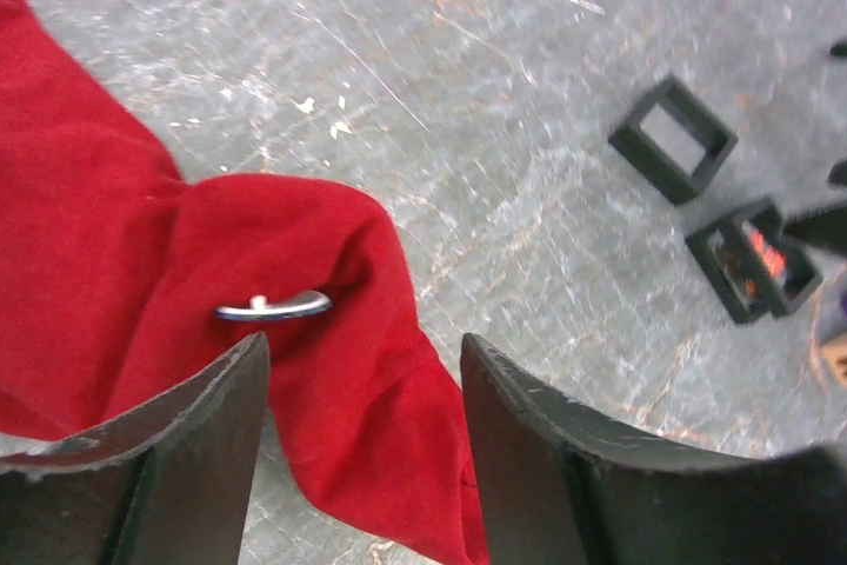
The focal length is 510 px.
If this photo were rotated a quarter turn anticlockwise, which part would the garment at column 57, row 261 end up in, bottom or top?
Bottom.
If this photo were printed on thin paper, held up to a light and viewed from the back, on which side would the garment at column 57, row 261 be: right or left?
Right.
